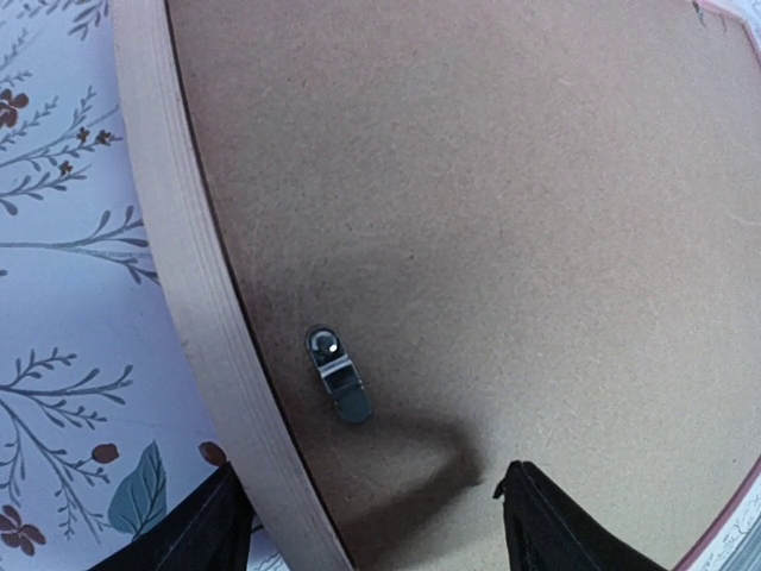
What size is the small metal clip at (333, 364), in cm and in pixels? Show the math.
Actual size ~ 2.9 cm
Opposite edges: (315, 327), (362, 422)
Apparent size = sqrt((362 - 315)**2 + (422 - 327)**2) = 106 px
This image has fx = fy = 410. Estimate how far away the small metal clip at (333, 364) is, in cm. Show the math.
Distance = focal length * actual size / apparent size = 410 * 2.9 / 106 = 11.2 cm
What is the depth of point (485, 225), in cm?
11.8
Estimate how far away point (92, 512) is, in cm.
8.2
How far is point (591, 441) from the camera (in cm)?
12.9
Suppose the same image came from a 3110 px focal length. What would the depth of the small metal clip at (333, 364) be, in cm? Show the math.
Distance = focal length * actual size / apparent size = 3110 * 2.9 / 106 = 85.1 cm
